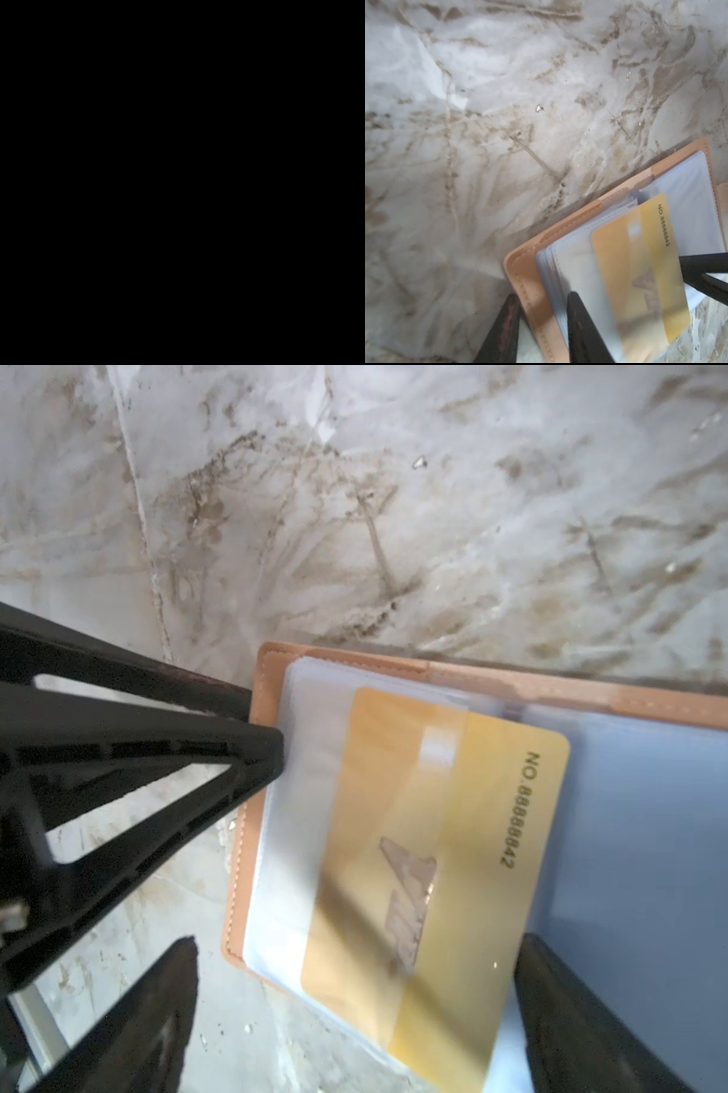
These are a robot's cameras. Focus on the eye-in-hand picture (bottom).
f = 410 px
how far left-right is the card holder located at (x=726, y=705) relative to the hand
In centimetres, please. 7.5 centimetres right.
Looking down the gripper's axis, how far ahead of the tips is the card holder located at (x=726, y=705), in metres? About 0.014 metres.
